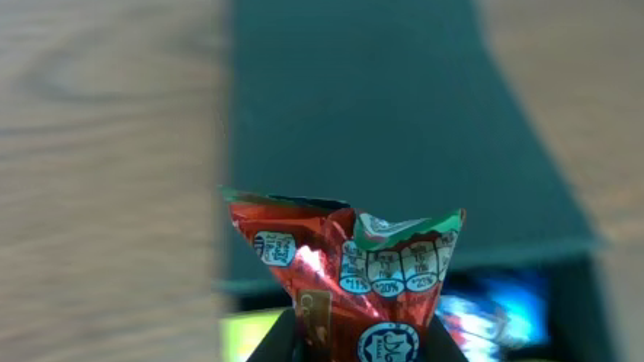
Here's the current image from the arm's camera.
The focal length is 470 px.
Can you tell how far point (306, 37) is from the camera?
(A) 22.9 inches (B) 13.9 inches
B
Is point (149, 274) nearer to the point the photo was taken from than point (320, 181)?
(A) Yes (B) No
B
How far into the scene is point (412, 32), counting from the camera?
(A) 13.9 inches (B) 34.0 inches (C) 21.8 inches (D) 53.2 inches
A
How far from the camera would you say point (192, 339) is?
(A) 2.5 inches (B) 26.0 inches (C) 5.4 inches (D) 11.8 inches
D
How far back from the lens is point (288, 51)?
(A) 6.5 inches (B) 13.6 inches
B
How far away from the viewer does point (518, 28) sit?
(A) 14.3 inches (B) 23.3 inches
A
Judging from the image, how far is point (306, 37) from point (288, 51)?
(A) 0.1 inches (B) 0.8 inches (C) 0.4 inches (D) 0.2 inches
B
